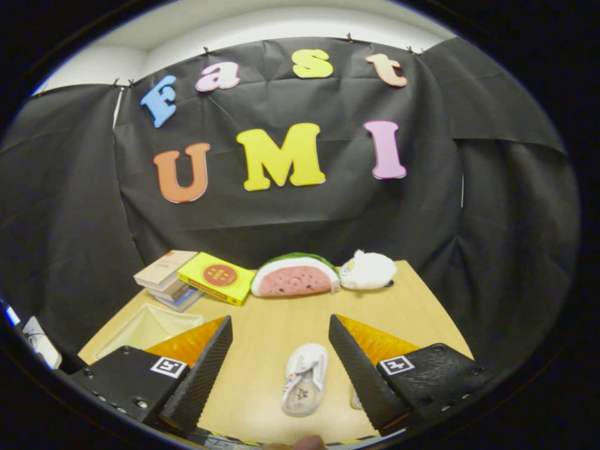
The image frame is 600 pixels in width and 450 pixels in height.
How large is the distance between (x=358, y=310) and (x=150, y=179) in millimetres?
1159

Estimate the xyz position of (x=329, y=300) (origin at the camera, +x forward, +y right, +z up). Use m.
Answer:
(0.611, 0.099, -0.283)

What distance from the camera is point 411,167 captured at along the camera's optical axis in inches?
31.12

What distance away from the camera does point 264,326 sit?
1.641 ft

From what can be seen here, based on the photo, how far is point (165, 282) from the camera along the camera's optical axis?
0.56 m

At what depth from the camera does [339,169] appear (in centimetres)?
80.7

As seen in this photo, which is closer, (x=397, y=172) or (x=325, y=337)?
(x=325, y=337)

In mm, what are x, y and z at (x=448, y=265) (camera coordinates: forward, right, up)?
(882, 848, -256)

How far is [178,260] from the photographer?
2.316ft

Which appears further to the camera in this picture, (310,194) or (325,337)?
(310,194)

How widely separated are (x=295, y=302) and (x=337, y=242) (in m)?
0.39

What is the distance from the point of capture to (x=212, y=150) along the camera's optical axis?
2.595 ft

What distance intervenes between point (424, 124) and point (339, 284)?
937 millimetres

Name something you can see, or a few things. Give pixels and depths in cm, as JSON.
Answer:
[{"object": "yellow book", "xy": [217, 278], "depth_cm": 63.8}, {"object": "storage box", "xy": [149, 327], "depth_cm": 34.2}, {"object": "wooden table", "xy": [266, 325], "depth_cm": 50.7}]

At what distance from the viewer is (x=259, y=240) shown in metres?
0.90

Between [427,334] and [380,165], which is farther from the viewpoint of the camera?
[380,165]

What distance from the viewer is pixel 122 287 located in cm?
73.7

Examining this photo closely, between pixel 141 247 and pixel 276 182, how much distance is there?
0.92m
